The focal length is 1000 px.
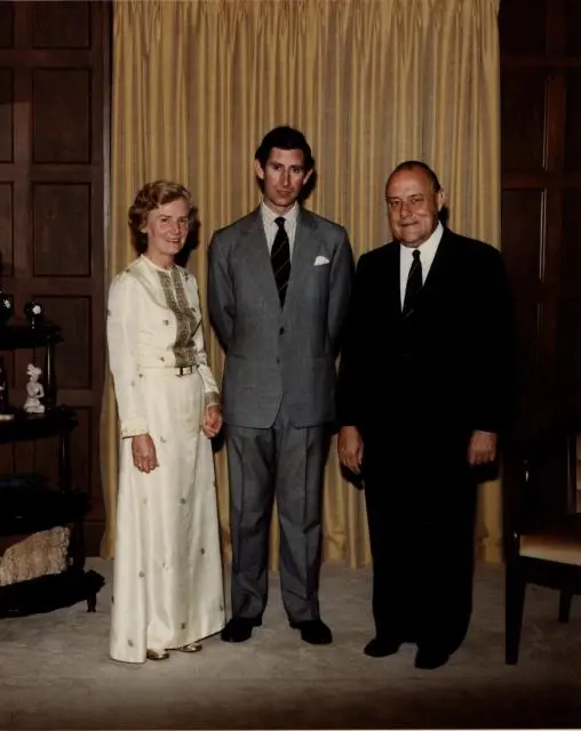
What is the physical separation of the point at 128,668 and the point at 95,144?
2.35 m

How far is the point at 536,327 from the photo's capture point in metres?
4.61

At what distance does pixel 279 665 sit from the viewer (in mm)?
3395

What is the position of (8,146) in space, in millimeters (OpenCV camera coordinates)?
(-1270, -986, 4512)

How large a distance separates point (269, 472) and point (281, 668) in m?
0.70

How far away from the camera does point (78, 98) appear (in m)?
4.50

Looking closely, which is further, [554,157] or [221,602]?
[554,157]

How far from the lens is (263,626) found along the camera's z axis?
3.78m

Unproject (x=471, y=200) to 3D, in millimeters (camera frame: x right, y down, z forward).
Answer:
(811, -739, 4480)

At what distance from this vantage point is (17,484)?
13.2 feet

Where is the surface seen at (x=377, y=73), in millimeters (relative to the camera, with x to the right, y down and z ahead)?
(388, -1294, 4438)

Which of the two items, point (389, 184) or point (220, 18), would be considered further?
point (220, 18)

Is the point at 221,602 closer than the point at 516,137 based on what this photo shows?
Yes

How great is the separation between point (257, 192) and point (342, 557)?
5.65 feet

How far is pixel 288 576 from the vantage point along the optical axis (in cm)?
368

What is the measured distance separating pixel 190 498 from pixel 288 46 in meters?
2.13

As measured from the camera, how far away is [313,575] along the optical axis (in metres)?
3.68

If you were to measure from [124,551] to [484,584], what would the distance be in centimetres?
172

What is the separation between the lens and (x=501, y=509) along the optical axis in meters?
4.61

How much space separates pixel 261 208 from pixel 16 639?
1811 millimetres

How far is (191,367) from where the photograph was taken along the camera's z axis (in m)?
3.50
